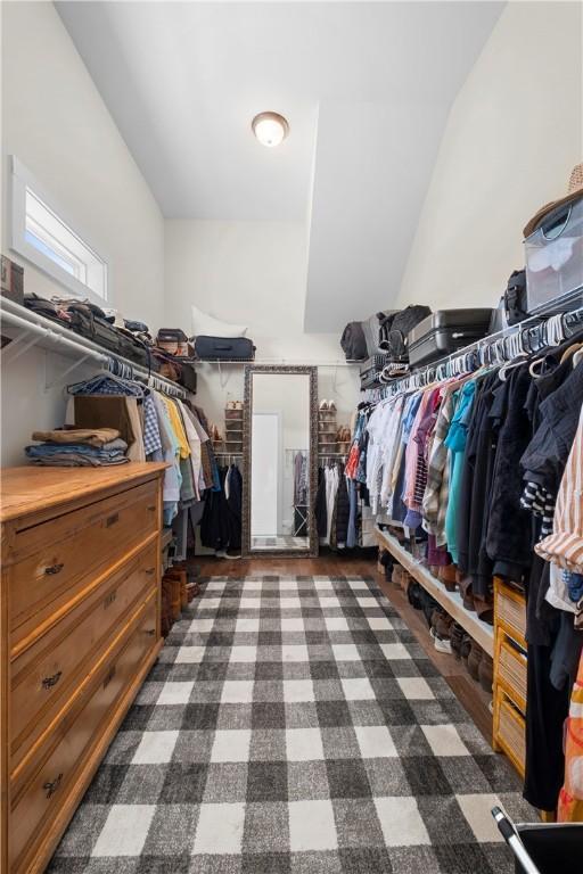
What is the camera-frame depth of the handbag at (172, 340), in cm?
317.6
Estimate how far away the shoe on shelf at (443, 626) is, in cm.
190.3
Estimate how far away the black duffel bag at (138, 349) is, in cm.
214.0
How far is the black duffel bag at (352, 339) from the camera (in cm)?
343.4
